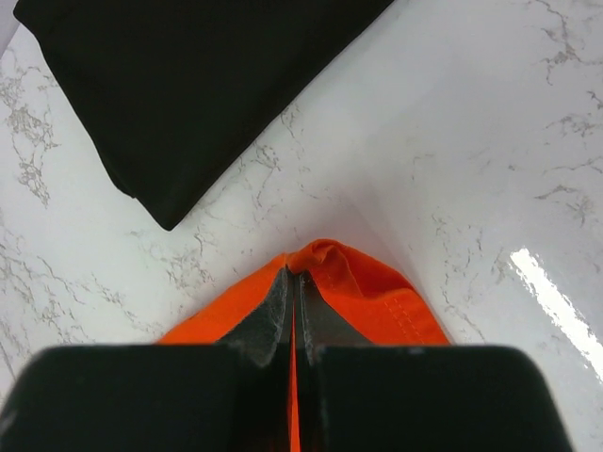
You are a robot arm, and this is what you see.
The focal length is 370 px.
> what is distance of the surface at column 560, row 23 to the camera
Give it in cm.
Close to 15.1 cm.
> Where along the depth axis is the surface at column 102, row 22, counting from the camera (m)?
Looks like 0.244 m.
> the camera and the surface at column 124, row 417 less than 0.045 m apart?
Yes
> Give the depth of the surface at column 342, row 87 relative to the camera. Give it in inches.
Estimated at 7.6 in.
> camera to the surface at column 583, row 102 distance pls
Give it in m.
Approximately 0.150 m.
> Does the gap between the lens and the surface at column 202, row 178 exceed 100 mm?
Yes
